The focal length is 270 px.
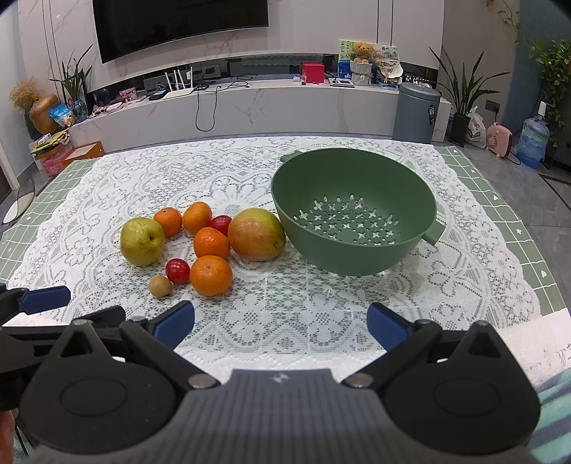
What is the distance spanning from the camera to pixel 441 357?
7.6 centimetres

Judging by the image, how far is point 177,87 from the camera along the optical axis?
152.3 cm

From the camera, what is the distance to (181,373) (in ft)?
0.190

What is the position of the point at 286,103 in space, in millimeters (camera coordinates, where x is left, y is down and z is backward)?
(-27, -824, -1461)

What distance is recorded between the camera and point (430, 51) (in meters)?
1.302

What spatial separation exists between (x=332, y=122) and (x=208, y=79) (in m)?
0.892

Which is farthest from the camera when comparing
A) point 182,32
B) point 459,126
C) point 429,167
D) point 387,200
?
point 459,126

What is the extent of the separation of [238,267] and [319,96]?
1.437 m

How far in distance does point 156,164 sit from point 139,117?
4.415ft

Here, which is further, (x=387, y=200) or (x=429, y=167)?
(x=429, y=167)

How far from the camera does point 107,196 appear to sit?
467mm

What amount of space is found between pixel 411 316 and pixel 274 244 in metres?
0.177

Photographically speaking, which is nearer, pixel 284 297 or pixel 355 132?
pixel 284 297

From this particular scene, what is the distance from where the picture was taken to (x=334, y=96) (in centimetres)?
141.7

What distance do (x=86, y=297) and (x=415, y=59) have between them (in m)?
2.098

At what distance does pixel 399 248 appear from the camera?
23.8 centimetres

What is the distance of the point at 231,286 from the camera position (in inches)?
12.06

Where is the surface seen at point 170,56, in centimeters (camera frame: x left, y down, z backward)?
(77.0, -127.0, -141.1)

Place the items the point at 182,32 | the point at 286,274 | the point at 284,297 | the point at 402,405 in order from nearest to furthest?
the point at 402,405
the point at 284,297
the point at 286,274
the point at 182,32

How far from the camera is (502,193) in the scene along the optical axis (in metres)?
1.146

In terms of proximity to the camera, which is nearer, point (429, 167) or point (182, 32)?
point (429, 167)

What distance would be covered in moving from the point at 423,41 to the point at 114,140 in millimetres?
2325

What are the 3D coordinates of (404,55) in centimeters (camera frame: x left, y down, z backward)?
(-84.2, -126.9, -136.6)
